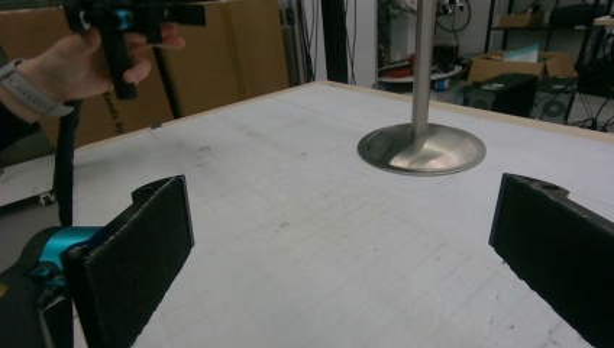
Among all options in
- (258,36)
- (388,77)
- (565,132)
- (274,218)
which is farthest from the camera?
(388,77)

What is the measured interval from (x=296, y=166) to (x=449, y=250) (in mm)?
202

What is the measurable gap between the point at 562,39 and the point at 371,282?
3143mm

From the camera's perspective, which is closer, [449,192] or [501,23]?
[449,192]

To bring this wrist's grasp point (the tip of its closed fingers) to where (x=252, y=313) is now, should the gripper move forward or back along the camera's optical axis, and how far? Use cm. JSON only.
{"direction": "forward", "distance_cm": 8.7}

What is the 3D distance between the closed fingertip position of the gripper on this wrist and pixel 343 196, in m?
0.20

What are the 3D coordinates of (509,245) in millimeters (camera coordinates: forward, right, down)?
(83, 54, 19)

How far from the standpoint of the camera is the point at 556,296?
0.07 m

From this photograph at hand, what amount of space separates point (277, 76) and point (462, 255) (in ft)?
4.97

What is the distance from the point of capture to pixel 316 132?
0.47 m

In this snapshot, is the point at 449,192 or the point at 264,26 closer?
the point at 449,192

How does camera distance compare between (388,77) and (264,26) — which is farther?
(388,77)

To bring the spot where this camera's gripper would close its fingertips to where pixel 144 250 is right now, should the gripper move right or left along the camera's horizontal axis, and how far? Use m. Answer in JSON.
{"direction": "left", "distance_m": 0.045}

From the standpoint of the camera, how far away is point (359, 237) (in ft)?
0.83

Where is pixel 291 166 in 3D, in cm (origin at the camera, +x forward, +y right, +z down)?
(38.1, -1.8, -0.9)

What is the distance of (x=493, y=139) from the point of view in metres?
0.38

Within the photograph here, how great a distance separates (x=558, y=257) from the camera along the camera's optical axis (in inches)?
2.73

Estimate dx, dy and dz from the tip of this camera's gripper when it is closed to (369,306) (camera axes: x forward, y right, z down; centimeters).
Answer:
(8.2, 3.0, 7.6)

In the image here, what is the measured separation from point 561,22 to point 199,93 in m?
2.63

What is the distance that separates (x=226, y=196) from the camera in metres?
0.34

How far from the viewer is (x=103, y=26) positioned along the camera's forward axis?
1.046 ft

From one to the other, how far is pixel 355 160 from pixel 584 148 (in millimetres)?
242

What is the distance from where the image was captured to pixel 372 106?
55.0 centimetres

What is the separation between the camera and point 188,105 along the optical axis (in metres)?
1.39

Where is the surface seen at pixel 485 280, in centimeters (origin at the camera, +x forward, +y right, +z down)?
(20.1, 11.5, 6.9)

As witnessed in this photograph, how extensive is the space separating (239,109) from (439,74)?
7.828 feet

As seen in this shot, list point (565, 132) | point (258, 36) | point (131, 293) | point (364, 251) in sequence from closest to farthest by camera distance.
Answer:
point (131, 293)
point (364, 251)
point (565, 132)
point (258, 36)
